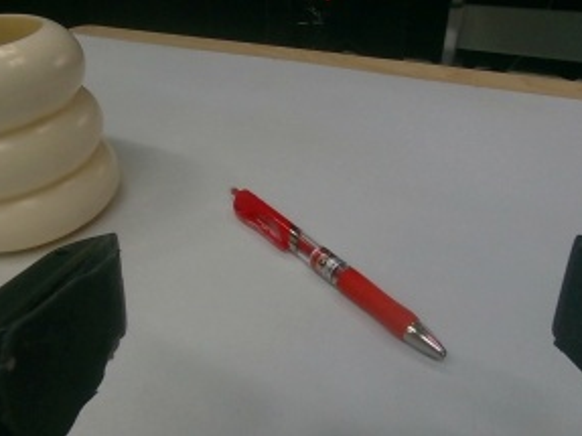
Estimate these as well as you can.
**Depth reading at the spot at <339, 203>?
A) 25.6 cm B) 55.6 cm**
A) 25.6 cm

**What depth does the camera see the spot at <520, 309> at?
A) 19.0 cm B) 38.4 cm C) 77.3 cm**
A) 19.0 cm

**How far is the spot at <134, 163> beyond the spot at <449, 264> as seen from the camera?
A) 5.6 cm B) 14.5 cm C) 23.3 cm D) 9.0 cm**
D) 9.0 cm

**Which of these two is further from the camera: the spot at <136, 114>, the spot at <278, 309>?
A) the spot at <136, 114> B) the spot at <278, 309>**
A) the spot at <136, 114>

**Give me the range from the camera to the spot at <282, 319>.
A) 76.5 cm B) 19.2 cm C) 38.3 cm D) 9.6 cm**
B) 19.2 cm

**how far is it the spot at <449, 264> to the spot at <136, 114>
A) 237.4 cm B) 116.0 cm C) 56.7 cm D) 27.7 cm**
D) 27.7 cm

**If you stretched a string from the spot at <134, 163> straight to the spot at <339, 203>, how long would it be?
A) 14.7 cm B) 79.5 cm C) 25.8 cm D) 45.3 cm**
A) 14.7 cm

